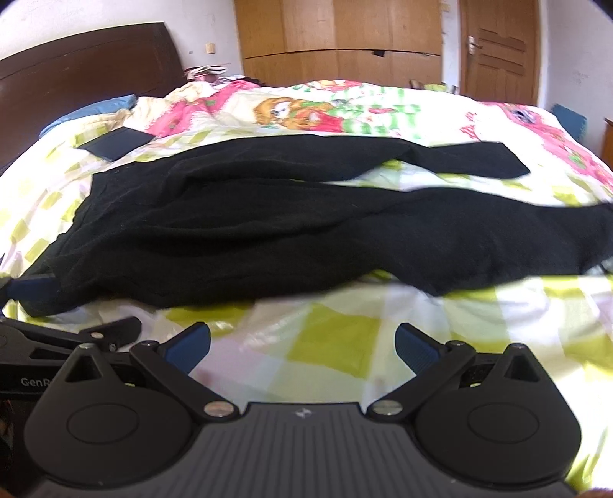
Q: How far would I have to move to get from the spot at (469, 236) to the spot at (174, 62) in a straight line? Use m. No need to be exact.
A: They're about 1.69 metres apart.
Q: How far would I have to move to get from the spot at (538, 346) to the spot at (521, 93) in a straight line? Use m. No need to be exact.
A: They're about 3.09 metres apart.
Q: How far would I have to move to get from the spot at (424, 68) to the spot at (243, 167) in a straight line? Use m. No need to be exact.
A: They're about 2.15 metres apart.
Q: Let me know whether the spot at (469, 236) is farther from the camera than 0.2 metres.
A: Yes
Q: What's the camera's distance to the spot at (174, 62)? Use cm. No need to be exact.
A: Looks like 122 centimetres.
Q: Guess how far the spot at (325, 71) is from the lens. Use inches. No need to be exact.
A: The spot at (325, 71) sits about 77 inches away.
